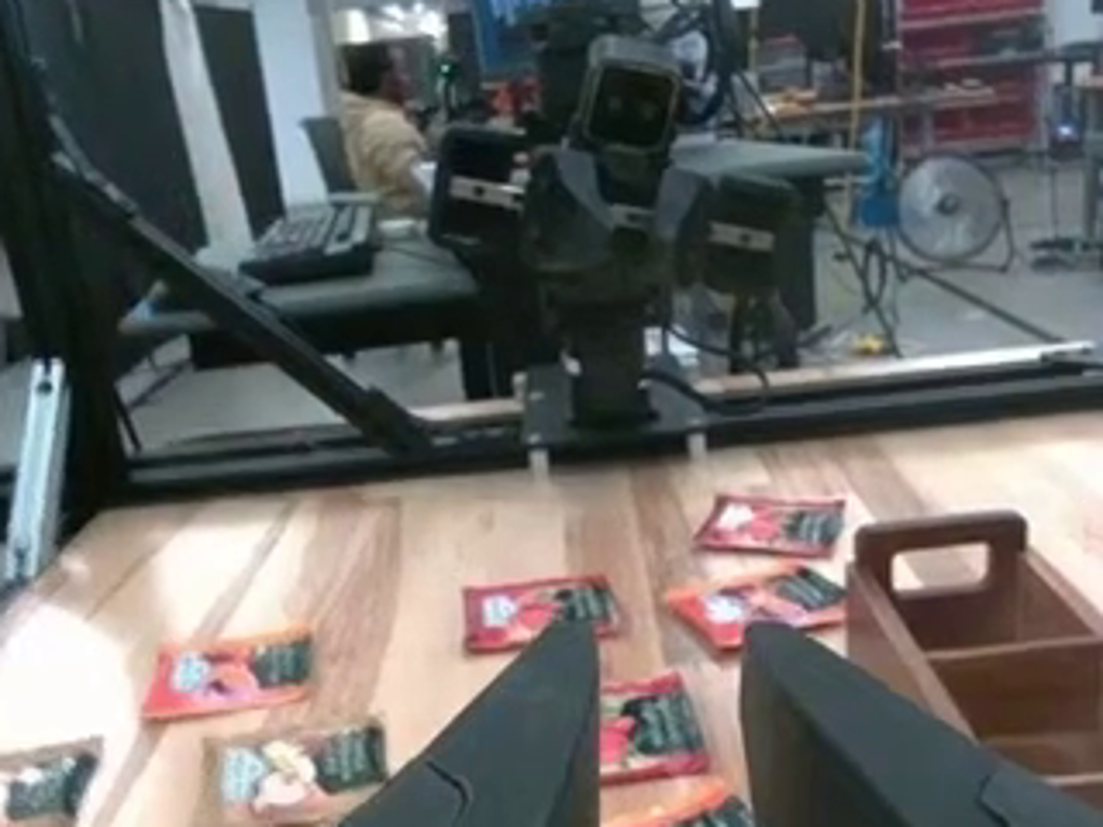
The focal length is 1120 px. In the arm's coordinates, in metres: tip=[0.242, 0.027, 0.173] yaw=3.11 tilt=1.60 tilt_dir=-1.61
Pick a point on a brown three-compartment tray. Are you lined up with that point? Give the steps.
Brown three-compartment tray: at (1046, 704)
Spot straight below the gripper: below the image
Offset right in the image ≈ 0.150 m
Offset up in the image ≈ 0.247 m
Image right, in the arm's axes = (cos(yaw), sin(yaw)) = (cos(3.11), sin(3.11)) = (-1.000, 0.032)
Image up, in the arm's axes = (-sin(yaw), cos(yaw)) = (-0.032, -1.000)
Move = offset right × image right + offset up × image up = 0.150 × (-1.000, 0.032) + 0.247 × (-0.032, -1.000) = (-0.158, -0.242) m
New position = tip + move = (0.242, 0.027) + (-0.158, -0.242) = (0.084, -0.215) m
Distance to move = √((-0.158)² + (-0.242)²) = 0.289 m
Lined up (within 0.02 m)? 0.289 ≥ 0.02, so no
